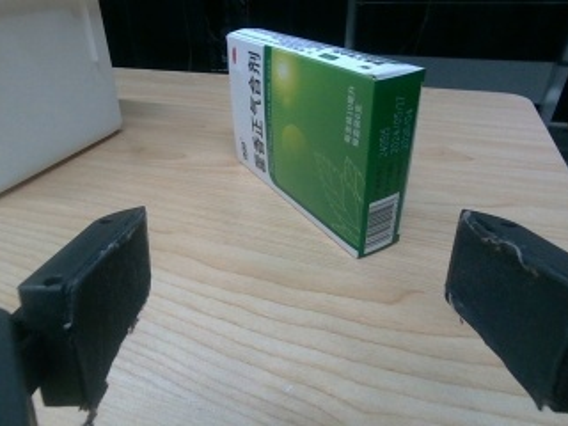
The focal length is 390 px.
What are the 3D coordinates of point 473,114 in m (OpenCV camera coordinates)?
(0.182, -0.095, 0.383)

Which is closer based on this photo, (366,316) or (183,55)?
(366,316)

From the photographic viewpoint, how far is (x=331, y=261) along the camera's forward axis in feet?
0.658

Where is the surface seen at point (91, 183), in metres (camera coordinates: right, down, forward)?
(-0.140, -0.021, 0.272)

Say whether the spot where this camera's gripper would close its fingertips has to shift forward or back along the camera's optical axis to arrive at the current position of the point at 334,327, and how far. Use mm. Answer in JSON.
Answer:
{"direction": "forward", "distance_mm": 52}

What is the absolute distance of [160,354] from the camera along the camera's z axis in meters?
0.152

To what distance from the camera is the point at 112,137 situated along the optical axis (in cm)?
34.4

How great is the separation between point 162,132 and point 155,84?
18.0 centimetres

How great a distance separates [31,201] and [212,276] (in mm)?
154

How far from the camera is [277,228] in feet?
0.739

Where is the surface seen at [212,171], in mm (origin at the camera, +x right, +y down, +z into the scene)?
(-54, -31, 286)

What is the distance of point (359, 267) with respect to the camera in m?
0.197

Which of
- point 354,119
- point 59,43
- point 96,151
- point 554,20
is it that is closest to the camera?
point 354,119

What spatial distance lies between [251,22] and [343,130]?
5.545 ft

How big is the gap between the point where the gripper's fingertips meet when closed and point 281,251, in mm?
96

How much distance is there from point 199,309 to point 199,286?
0.015 meters

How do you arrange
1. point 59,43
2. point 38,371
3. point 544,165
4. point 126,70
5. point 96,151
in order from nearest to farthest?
point 38,371 < point 59,43 < point 544,165 < point 96,151 < point 126,70

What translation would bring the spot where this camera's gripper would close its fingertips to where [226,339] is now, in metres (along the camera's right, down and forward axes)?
(-0.026, 0.046, 0.046)

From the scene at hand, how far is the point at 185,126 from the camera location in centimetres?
36.4

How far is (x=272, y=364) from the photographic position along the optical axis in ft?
0.491

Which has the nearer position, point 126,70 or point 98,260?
point 98,260

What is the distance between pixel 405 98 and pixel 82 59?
0.833ft

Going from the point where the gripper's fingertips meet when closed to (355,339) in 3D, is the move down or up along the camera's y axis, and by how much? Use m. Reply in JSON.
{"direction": "down", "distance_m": 0.046}

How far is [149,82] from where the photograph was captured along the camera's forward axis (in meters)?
0.503

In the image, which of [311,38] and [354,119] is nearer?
[354,119]

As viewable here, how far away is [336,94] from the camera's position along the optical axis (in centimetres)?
17.4

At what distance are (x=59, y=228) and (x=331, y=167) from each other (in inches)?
6.51
